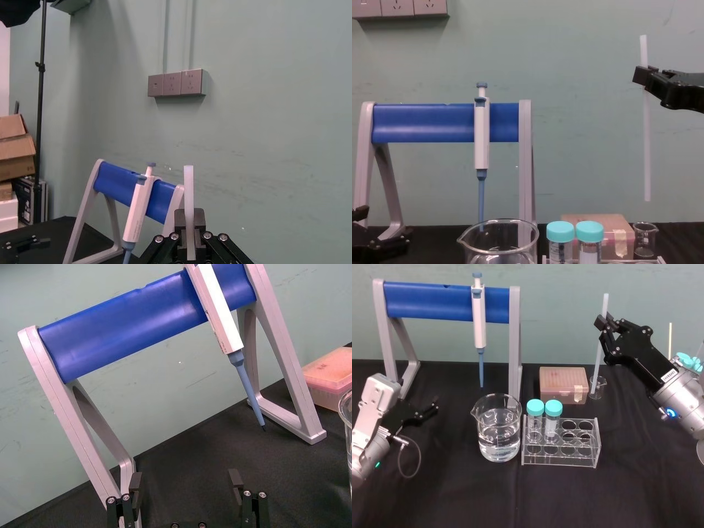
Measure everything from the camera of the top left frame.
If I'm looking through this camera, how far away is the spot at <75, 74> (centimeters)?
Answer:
Estimated at 137.9 centimeters.
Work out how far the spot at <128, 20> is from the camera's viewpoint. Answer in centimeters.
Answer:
Looks like 107.3 centimeters.
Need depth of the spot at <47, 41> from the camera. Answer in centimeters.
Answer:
Around 164.2 centimeters.
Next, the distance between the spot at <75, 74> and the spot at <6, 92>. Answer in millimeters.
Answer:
Somewhere around 1377 millimeters.
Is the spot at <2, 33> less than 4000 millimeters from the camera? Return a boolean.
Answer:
true
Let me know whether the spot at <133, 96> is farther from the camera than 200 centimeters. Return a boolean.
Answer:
false
